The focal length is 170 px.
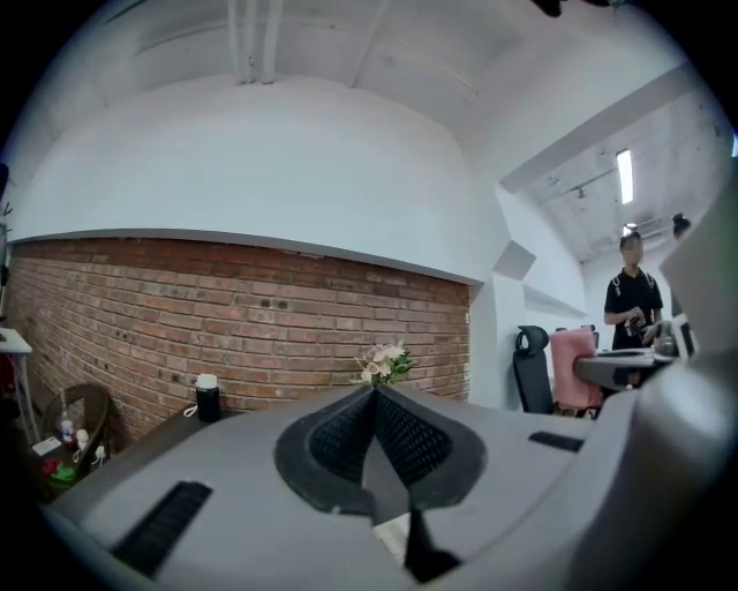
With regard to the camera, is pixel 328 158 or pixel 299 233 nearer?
pixel 299 233

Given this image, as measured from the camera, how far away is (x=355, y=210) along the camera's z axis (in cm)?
70.2

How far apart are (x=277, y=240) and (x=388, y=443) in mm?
691

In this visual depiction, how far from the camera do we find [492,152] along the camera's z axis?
898mm

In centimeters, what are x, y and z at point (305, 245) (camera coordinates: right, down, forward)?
(-26.0, -19.9, 62.6)

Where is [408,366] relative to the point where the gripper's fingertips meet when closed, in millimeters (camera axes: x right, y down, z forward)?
(135, 223, 544)

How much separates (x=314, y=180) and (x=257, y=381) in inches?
34.27

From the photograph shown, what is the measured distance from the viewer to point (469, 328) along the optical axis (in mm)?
1022

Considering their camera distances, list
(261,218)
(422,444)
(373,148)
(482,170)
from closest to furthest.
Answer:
(422,444)
(261,218)
(373,148)
(482,170)

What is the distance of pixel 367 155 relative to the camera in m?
0.787

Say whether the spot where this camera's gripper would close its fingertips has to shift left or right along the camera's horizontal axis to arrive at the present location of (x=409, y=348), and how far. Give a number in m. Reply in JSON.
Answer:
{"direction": "right", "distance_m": 0.179}

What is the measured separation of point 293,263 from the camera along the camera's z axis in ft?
2.319

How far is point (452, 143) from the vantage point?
3.920 ft

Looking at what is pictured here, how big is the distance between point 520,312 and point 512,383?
0.474 m

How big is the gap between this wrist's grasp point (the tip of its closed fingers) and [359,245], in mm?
632

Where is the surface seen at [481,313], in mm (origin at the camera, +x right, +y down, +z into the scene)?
(665, 101, 958)

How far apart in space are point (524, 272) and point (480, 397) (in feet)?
2.933

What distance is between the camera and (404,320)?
856 millimetres

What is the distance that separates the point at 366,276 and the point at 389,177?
21.64 inches

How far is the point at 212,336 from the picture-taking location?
1.759ft

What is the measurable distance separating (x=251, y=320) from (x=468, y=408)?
75.8 cm

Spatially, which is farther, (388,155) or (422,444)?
(388,155)

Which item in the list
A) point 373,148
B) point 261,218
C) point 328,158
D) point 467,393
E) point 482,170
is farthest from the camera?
point 482,170

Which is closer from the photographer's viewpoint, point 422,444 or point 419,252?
point 422,444

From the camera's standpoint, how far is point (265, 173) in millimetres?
577

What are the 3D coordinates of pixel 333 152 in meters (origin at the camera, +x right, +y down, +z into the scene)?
(-0.195, -0.725, 0.714)

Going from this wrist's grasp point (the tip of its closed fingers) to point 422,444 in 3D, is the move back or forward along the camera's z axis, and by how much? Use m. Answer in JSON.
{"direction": "back", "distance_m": 0.054}
